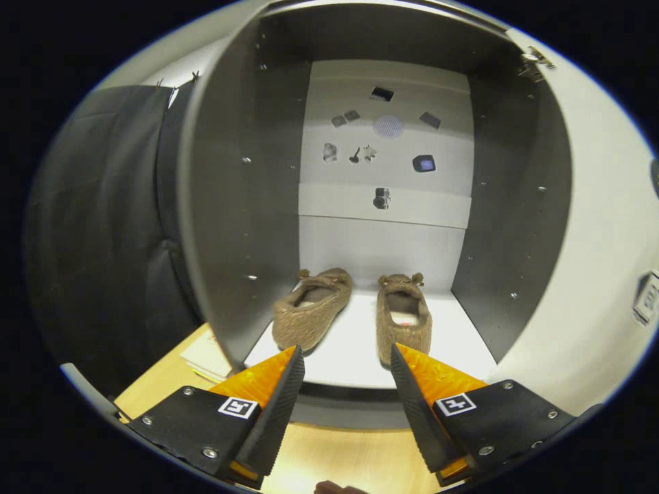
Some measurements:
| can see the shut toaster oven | 0 |
| distance from camera to the spot at x=513, y=151 | 210 millimeters |
| pixel of the open shoe cabinet | x=242, y=206 |
